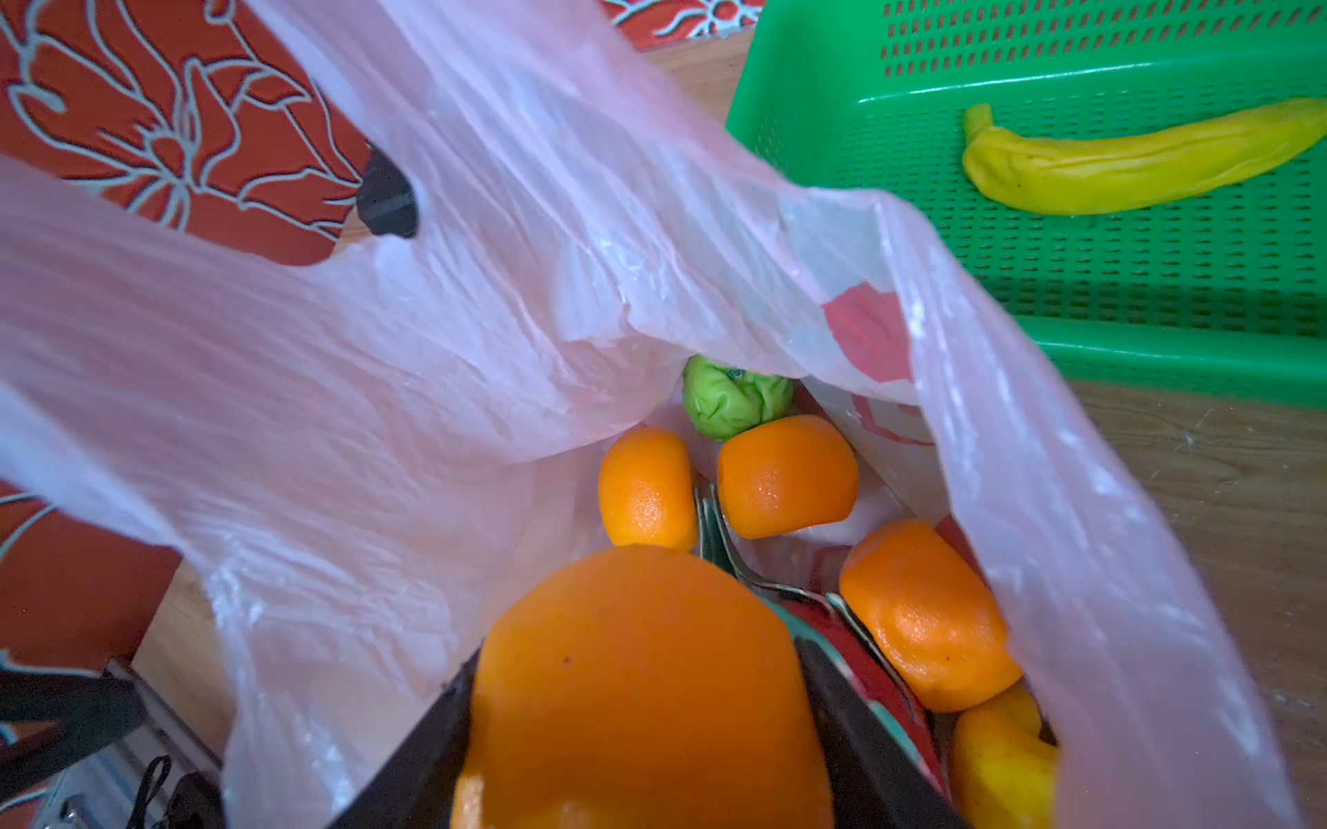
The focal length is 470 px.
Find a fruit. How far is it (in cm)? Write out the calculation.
Pixel: (785, 474)
Edge pixels: (718, 492), (856, 459)
Apparent size = sqrt((856 - 718)^2 + (492 - 459)^2) = 142 px
Physical size: about 7.7 cm
Depth = focal length * physical size / apparent size = 470 * 7.7 / 142 = 25.5 cm
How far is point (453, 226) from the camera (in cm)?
12.4
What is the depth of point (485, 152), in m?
0.111
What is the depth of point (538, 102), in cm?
9.1
